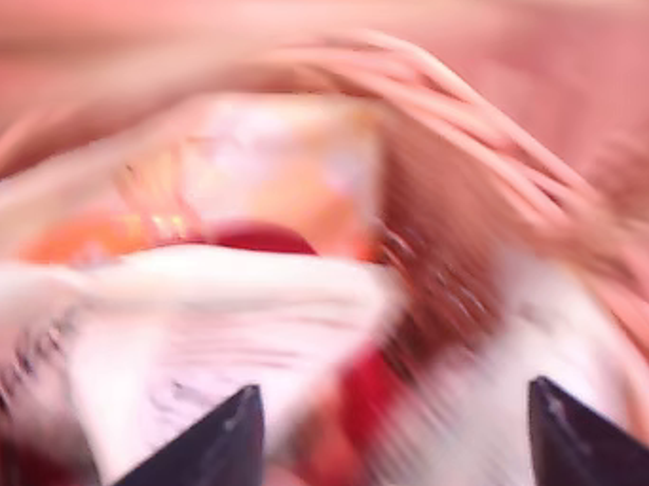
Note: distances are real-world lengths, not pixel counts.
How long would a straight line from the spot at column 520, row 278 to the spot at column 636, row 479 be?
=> Around 150 millimeters
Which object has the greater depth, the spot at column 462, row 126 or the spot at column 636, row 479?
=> The spot at column 462, row 126
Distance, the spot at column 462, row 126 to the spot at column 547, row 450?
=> Around 158 millimeters
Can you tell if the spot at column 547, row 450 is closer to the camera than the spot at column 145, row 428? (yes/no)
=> Yes
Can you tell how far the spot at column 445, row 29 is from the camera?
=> Around 410 millimeters
